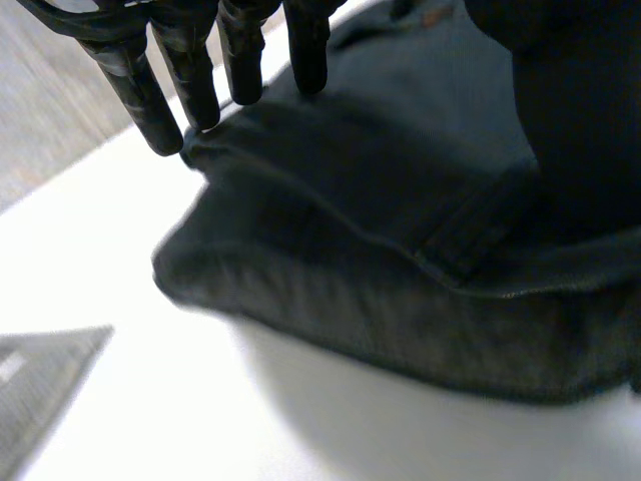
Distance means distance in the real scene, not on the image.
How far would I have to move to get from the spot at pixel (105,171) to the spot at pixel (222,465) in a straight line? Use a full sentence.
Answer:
The spot at pixel (105,171) and the spot at pixel (222,465) sit about 40.6 centimetres from each other.
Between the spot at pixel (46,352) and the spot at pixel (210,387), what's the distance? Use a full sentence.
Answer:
The 3D distance between the spot at pixel (46,352) and the spot at pixel (210,387) comes to 11.7 centimetres.
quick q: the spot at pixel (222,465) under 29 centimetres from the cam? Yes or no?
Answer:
yes
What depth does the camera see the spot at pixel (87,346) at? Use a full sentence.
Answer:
The range from the camera to the spot at pixel (87,346) is 19.5 centimetres.
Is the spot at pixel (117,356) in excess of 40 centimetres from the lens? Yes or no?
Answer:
no
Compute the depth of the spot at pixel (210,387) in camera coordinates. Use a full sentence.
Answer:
The estimated depth of the spot at pixel (210,387) from the camera is 14.7 centimetres.
